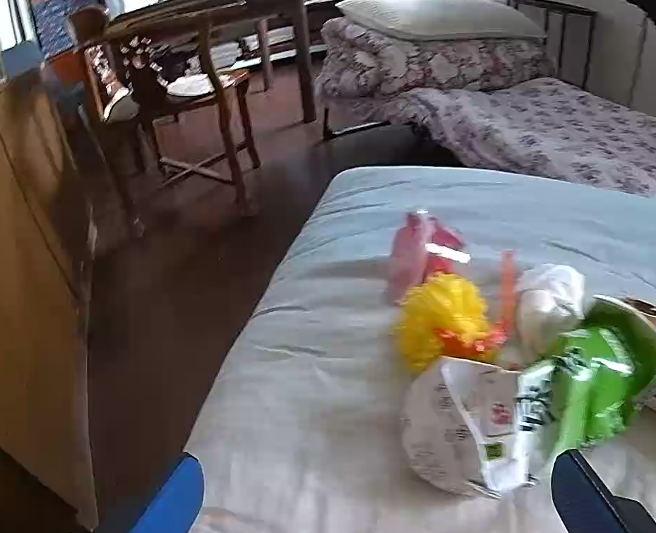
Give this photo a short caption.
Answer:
Crumpled items on a bed
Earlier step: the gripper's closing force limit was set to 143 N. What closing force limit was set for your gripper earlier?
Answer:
The closing force limit was set to 143 N.
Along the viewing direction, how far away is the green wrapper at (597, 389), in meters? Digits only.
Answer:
0.14
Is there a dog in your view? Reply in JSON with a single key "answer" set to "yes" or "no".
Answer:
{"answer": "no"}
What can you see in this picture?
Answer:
Crumpled wrappers and a fluffy yellow item lie on a pale sheet, with a wooden chair and a floral-covered bed in the background.
